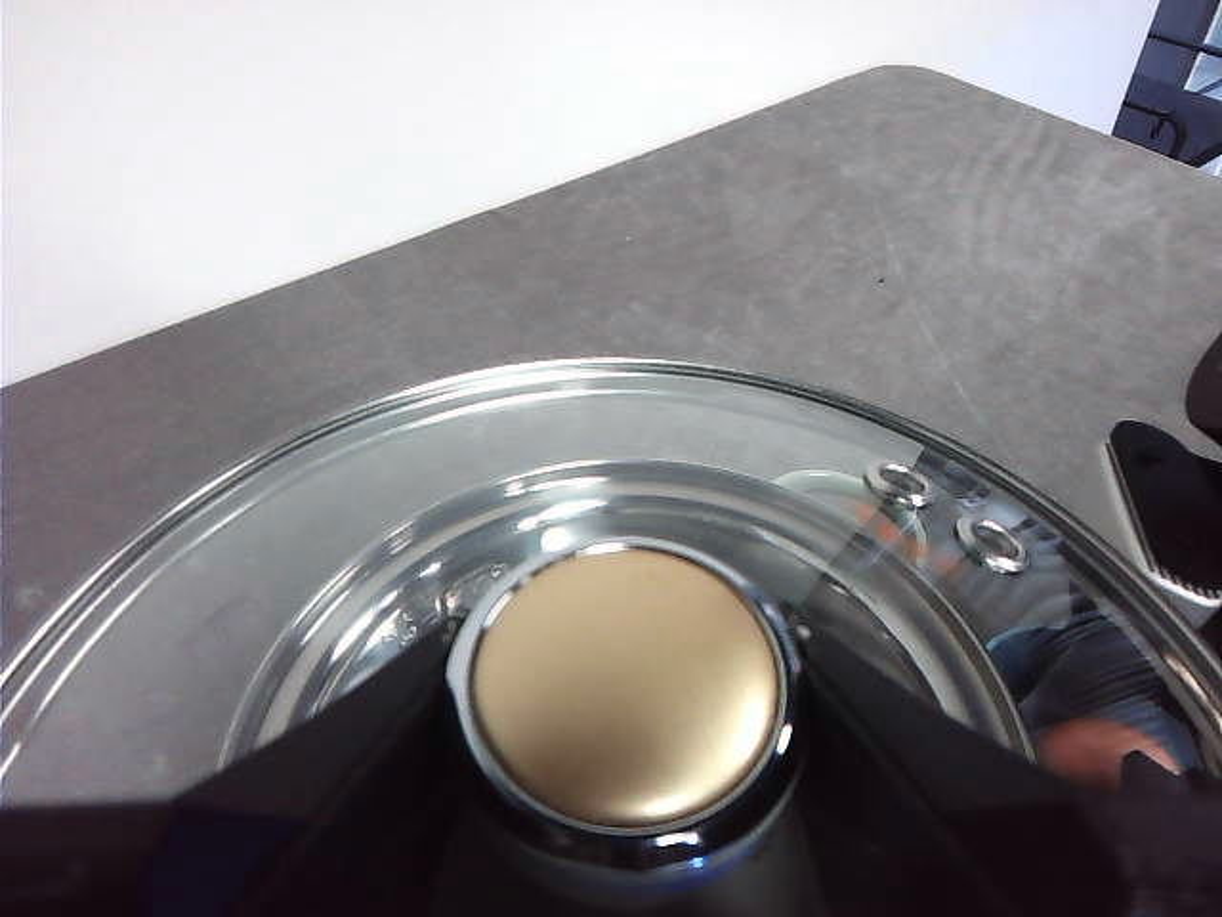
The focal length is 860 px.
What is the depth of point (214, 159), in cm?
61.6
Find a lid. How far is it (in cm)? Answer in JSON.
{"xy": [358, 539], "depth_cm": 17.8}
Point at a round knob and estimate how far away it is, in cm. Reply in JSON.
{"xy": [625, 677], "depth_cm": 10.1}
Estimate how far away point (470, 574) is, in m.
0.175
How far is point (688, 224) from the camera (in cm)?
74.0
